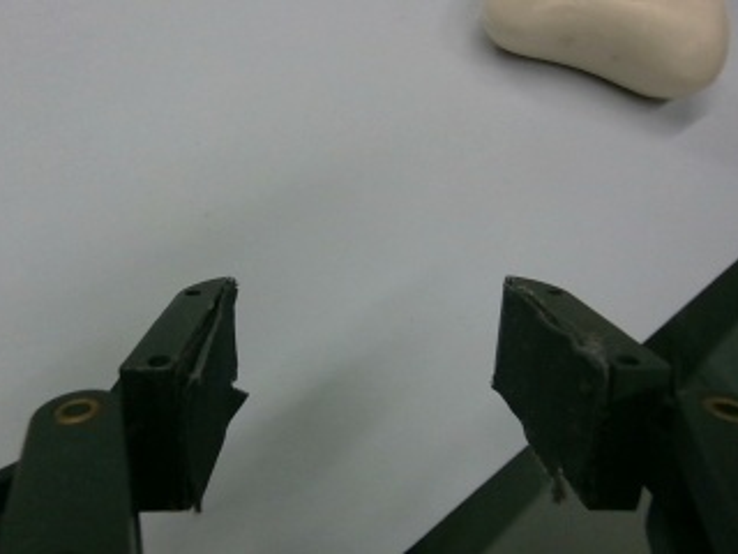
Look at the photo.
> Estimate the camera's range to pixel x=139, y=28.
20 centimetres
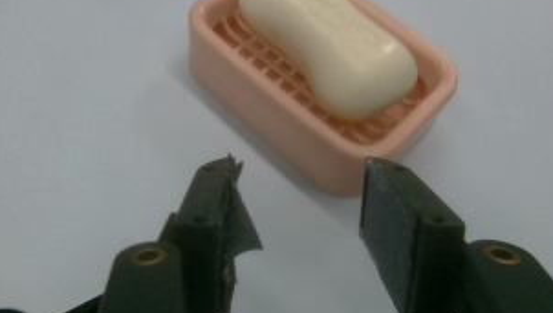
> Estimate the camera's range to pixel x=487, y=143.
21 centimetres
